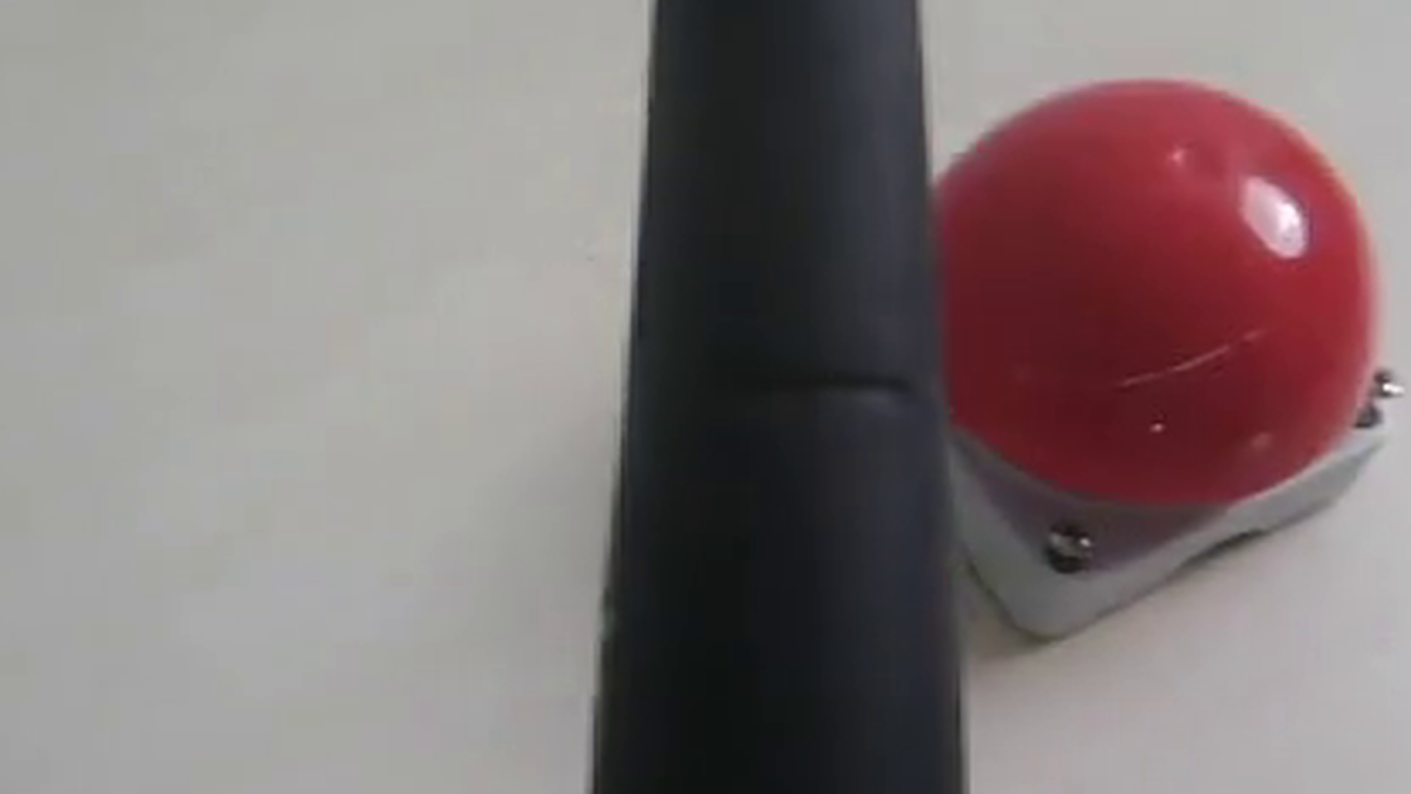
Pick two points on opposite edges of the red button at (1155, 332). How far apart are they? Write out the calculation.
True size ≈ 9.2 cm
Endpoints: (1110, 84), (1196, 558)
Apparent size = √((1196 - 1110)² + (558 - 84)²) = 482 px
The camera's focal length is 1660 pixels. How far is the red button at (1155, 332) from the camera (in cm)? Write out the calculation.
Distance from the camera = focal length × true size / apparent size = 1660 × 9.2 / 482 = 31.7 cm
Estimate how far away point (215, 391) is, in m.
0.347
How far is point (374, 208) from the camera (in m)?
0.375
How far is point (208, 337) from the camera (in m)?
0.354
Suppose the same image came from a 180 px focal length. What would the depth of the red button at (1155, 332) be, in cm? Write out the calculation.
Distance from the camera = focal length × true size / apparent size = 180 × 9.2 / 482 = 3.4 cm
